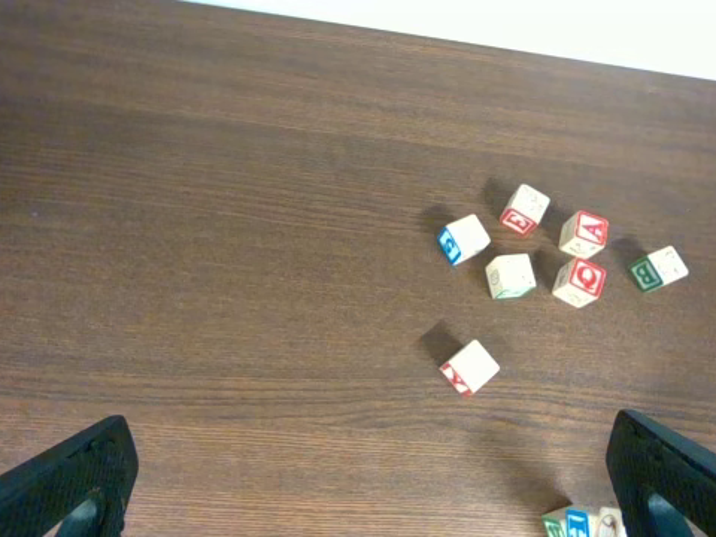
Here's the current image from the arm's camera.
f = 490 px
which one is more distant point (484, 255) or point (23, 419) Point (484, 255)
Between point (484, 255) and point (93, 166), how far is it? 36.4 cm
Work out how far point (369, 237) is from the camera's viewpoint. 44.4 cm
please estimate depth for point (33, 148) 43.9 cm
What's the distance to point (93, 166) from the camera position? 44.0 cm
